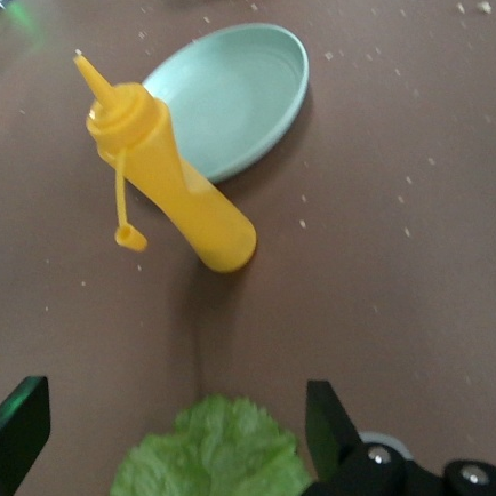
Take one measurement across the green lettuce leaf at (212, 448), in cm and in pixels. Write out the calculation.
True span ≈ 9.7 cm
Edge pixels: (133, 448), (296, 448)
Span in pixels = 296 − 133 = 163 px
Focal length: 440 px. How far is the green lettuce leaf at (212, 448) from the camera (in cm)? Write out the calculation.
Depth = focal length × true span / span in pixels = 440 × 9.7 / 163 = 26.2 cm
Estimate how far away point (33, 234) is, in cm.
47.1
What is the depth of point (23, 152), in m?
0.579
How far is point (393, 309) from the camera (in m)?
0.260
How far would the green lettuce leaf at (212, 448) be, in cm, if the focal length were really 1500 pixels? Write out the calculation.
Depth = focal length × true span / span in pixels = 1500 × 9.7 / 163 = 89.3 cm
